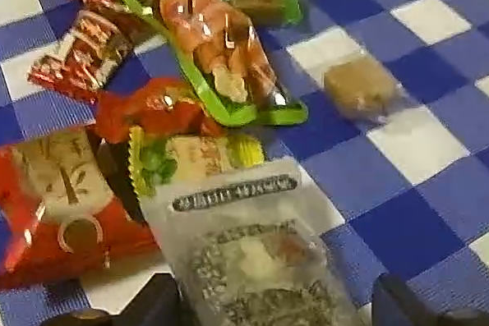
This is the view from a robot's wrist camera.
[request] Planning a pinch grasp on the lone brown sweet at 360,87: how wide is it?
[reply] About 2.4 cm
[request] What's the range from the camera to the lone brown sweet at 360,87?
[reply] About 21.8 cm
